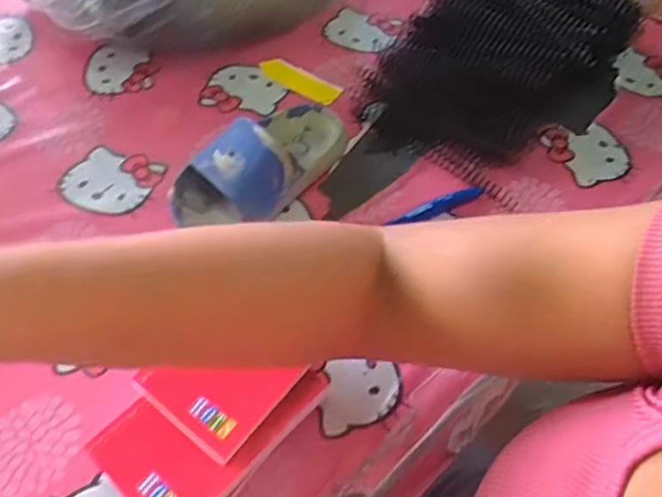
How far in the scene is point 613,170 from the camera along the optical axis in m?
0.579

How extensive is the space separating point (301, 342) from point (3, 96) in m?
0.480

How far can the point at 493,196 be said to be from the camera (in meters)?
0.558

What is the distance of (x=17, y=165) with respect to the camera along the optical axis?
570 mm

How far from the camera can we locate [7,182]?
1.826ft

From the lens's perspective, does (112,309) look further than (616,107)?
No

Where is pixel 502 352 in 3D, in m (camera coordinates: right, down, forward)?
(0.077, 0.047, 0.291)

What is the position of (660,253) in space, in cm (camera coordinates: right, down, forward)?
(12.2, 0.2, 23.8)

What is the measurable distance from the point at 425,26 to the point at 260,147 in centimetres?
22.7

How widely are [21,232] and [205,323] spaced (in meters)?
0.326

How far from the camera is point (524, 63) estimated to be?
1.854 ft

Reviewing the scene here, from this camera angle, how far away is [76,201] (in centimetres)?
54.6

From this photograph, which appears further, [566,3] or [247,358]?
[566,3]

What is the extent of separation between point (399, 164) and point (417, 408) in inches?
9.10

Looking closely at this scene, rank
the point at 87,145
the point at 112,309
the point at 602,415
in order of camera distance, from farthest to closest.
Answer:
the point at 87,145
the point at 602,415
the point at 112,309

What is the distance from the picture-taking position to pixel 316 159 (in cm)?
54.8

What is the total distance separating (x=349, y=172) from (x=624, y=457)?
14.60 inches

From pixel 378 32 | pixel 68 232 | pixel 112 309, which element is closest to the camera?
pixel 112 309

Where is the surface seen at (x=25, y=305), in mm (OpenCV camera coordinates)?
(-98, 18, 206)

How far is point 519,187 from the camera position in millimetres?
560

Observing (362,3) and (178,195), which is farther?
(362,3)

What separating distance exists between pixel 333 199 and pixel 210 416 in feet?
0.750

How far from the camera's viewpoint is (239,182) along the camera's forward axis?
50.5cm
